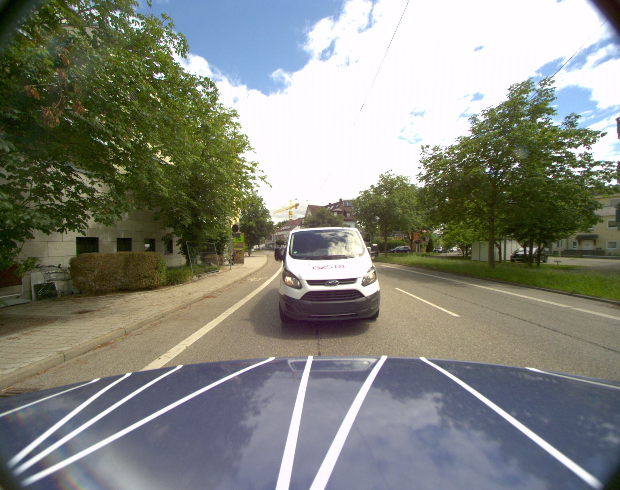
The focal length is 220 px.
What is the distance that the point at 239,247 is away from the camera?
68.1 feet

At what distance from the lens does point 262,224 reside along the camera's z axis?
34429 millimetres

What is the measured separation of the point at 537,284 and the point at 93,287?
15229mm

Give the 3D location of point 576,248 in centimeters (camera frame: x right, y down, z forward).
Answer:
(3924, 18, 3223)

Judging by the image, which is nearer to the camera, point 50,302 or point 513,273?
point 50,302

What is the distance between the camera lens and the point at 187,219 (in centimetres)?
872

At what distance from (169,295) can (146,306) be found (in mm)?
1438

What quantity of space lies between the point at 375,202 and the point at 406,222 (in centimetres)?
344

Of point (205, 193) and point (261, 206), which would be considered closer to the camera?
point (205, 193)

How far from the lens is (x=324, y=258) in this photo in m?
4.30

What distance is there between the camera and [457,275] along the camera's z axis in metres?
11.5

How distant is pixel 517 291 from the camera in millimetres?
7813

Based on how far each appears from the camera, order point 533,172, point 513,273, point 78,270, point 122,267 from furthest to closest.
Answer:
point 513,273 > point 533,172 > point 122,267 > point 78,270

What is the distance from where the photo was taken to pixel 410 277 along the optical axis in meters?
11.0

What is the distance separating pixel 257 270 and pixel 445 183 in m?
12.4

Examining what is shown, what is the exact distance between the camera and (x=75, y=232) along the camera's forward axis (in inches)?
201

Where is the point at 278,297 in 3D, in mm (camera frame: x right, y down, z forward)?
(-608, 927, 4034)

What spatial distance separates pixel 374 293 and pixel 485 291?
265 inches

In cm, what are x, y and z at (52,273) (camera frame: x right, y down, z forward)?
(-823, 83, 692)

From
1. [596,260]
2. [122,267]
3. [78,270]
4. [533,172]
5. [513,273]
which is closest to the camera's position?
[78,270]

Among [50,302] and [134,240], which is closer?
[50,302]

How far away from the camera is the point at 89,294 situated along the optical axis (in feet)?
22.6

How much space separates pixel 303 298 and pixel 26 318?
7342 millimetres
